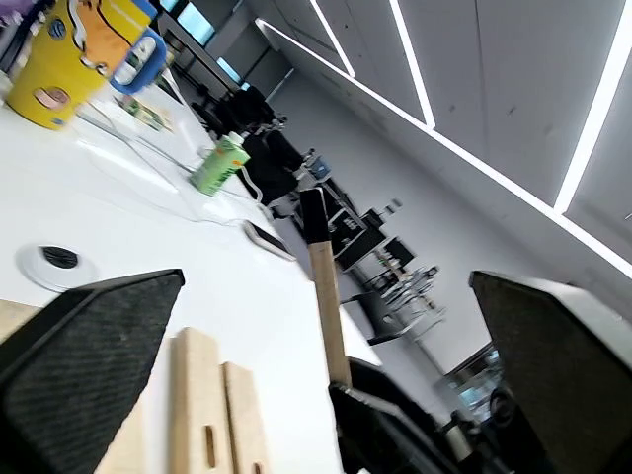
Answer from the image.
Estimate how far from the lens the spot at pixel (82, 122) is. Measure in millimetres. Roughly 475 millimetres from the viewpoint.
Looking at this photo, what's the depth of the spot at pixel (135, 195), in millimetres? It's about 434 millimetres away.
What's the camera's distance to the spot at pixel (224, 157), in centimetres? It's 62.7 centimetres away.
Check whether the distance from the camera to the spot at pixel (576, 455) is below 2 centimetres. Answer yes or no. no
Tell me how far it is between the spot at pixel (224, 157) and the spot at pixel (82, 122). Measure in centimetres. 23.3 centimetres or so.
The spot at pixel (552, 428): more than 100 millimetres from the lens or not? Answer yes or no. no
